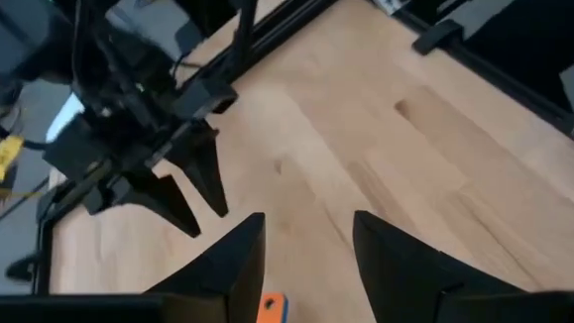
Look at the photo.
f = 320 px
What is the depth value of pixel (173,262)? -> Maybe 447 millimeters.
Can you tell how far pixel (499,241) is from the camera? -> It's roughly 285 millimeters from the lens.
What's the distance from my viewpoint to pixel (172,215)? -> Estimated at 292 millimeters.
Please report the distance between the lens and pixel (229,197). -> The camera is 457 millimeters from pixel (229,197).
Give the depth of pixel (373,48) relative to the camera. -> It's 466 millimeters away.
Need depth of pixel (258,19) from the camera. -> Close to 618 millimeters.
